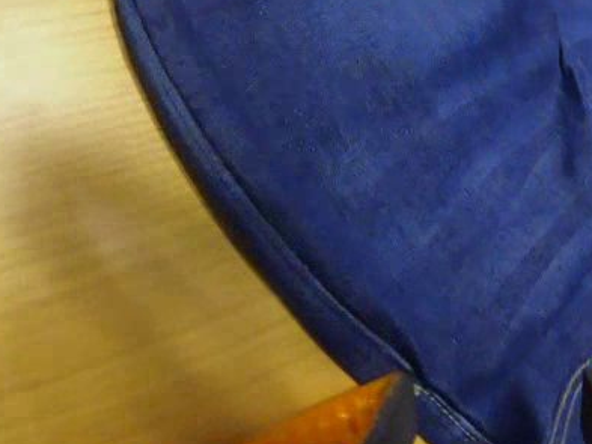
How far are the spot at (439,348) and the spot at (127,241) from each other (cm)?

9.9 centimetres

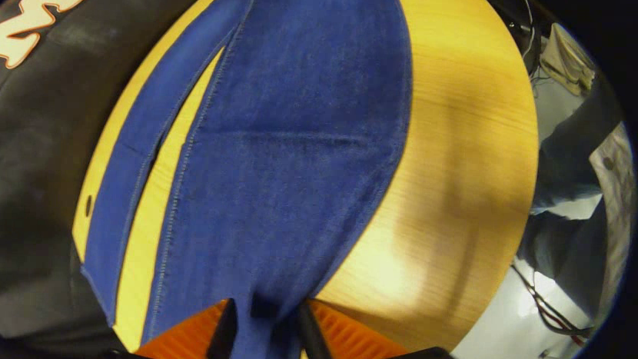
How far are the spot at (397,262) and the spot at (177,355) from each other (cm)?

12.4 centimetres

